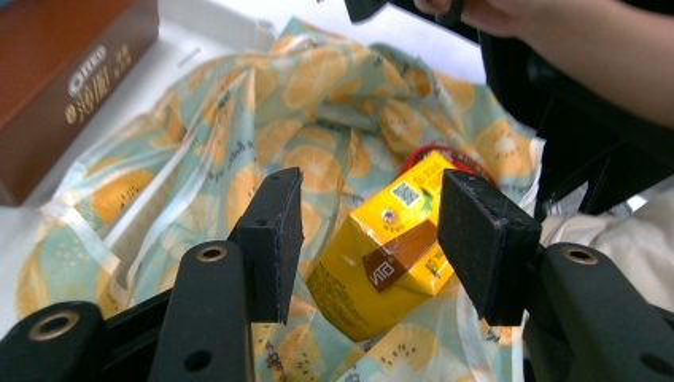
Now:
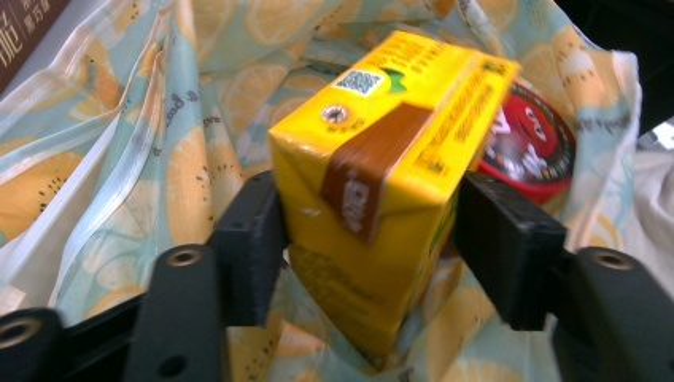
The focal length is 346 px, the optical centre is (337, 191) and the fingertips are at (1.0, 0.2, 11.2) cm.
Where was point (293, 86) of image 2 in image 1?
[304, 137]
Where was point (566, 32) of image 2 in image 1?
[501, 123]
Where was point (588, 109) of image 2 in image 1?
[507, 177]
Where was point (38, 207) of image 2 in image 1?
[120, 206]
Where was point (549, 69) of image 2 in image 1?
[490, 145]
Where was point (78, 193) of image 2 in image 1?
[153, 198]
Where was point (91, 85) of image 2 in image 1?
[166, 125]
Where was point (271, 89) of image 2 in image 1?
[287, 138]
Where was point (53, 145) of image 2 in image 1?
[134, 164]
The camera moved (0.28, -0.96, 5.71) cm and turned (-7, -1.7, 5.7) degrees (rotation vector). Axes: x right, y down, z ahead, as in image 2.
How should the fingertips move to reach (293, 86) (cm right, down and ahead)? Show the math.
Match in image 1: (304, 137)
Lens distortion: small
Corrected for the turn = (304, 137) rotated by (7, 1.7, -5.7) degrees = (306, 96)
Parallax in x = 306 - 293 = 13 px
Pixels from centre = 306 - 337 = -31 px
Depth = (focal length · move right - pixels from centre · move ahead) / parallax = (346 · 0.28 - (-31) · 5.71) / 13 = (96.88 - (-177.01)) / 13 = 273.89 / 13 = 21.1 cm
Right of the camera = (x - centre x) · depth / focal length = (293 - 337) · 21.1 / 346 = -2.7 cm
Down from the camera = (y - centre y) · depth / focal length = (86 - 191) · 21.1 / 346 = -6.4 cm
From the fingertips = (right, down, depth) - fingertips = (-2.7, -6.4, 21.1) - (1.0, 0.2, 11.2) = (-3.7, -6.6, 9.9) cm
Between the fingers? no
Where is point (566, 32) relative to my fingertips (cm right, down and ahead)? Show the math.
Match in image 1: (501, 123)
Lens distortion: small
Corrected for the turn = (501, 123) rotated by (7, 1.7, -5.7) degrees = (510, 59)
Parallax in x = 510 - 566 = -56 px
Pixels from centre = 510 - 337 = 173 px
Depth = (focal length · move right - pixels from centre · move ahead) / parallax = (346 · 0.28 - 173 · 5.71) / (-56) = (96.88 - 987.83) / (-56) = -890.95 / (-56) = 15.9 cm
Right of the camera ≈ 10.7 cm
Down from the camera ≈ -7.4 cm
From the fingertips = (right, down, depth) - fingertips = (10.7, -7.4, 15.9) - (1.0, 0.2, 11.2) = (9.7, -7.6, 4.7) cm
Between the fingers? no
